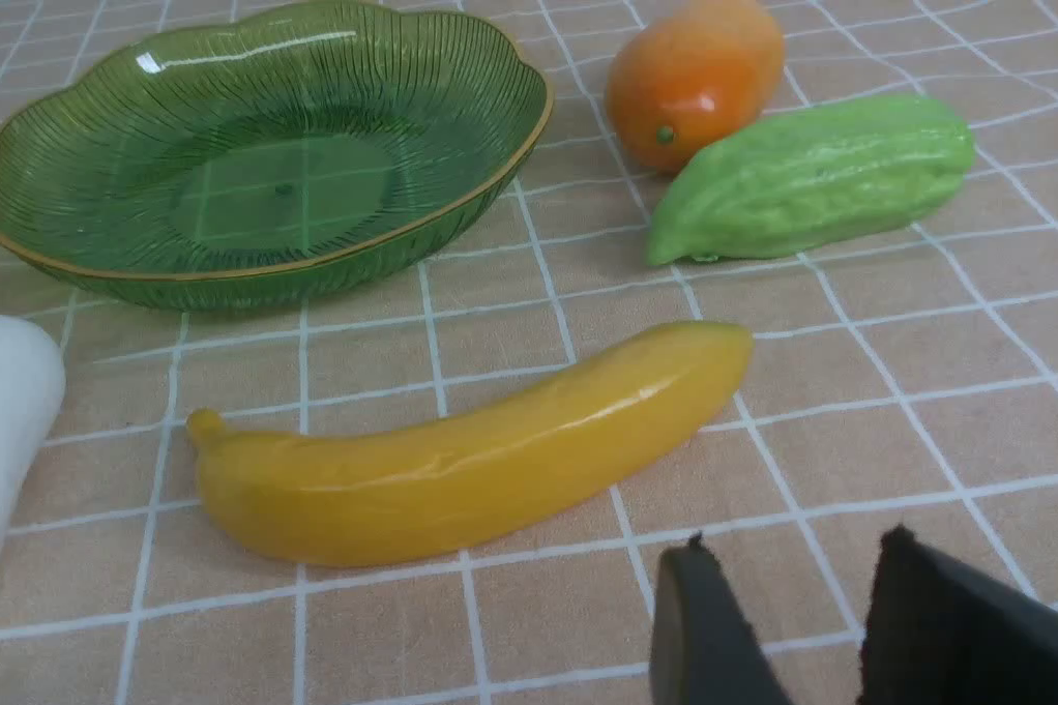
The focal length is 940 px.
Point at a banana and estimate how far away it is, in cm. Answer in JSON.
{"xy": [461, 456], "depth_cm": 25.6}
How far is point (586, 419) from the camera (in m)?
0.26
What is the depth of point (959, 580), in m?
0.10
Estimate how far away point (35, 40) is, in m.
0.62
